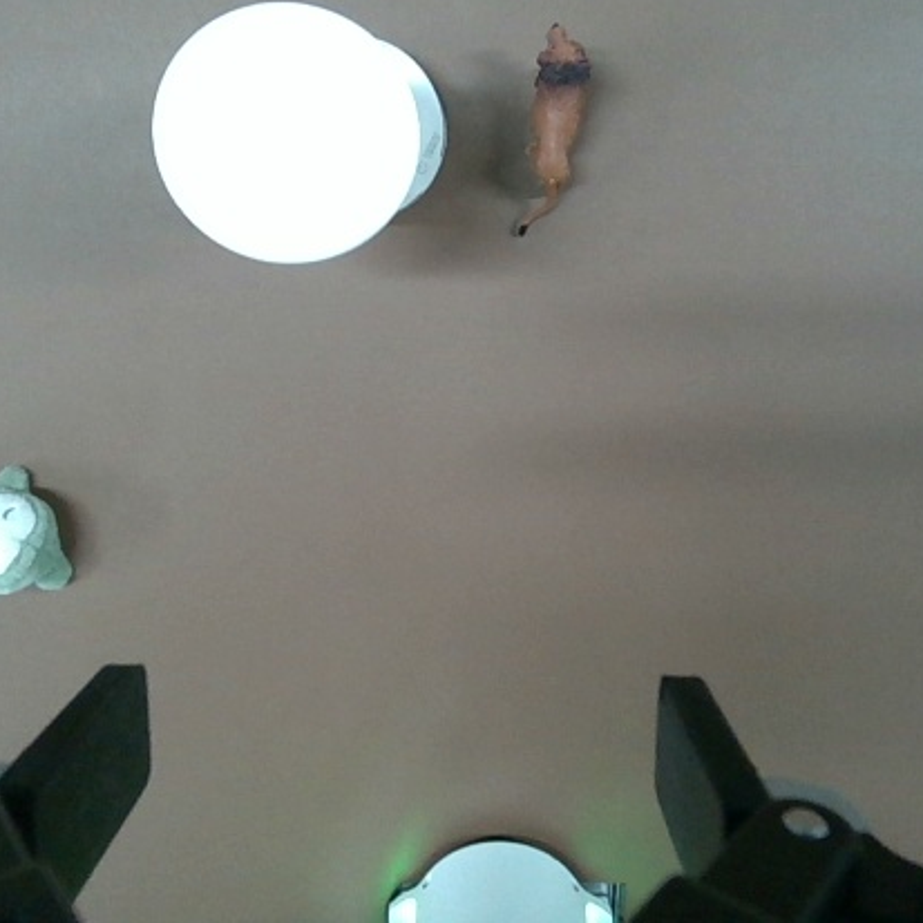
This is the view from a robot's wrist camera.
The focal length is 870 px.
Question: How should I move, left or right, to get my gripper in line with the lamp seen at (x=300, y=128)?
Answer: Left.

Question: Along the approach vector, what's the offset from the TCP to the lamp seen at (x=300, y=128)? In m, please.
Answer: Approx. 0.23 metres.

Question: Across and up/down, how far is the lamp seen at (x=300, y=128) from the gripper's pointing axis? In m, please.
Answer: Left by 0.06 metres and up by 0.16 metres.

